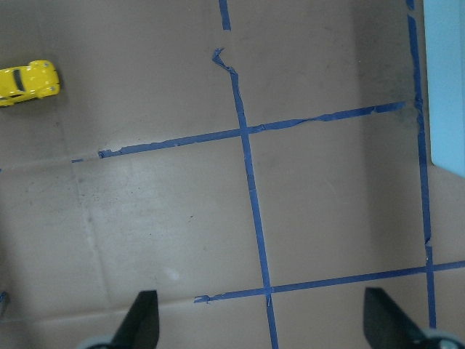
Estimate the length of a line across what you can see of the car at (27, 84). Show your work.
True size ≈ 4.4 cm
Endpoints: (23, 65), (31, 99)
Apparent size = √((31 − 23)² + (99 − 65)²) = 35 px
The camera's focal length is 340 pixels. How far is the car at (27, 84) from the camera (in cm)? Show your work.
Distance = focal length × true size ÷ apparent size = 340 × 4.4 ÷ 35 = 42.7 cm
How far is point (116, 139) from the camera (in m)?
0.47
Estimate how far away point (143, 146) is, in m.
0.47
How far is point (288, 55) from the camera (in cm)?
44.7
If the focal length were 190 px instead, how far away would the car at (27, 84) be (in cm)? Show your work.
Distance = focal length × true size ÷ apparent size = 190 × 4.4 ÷ 35 = 23.9 cm
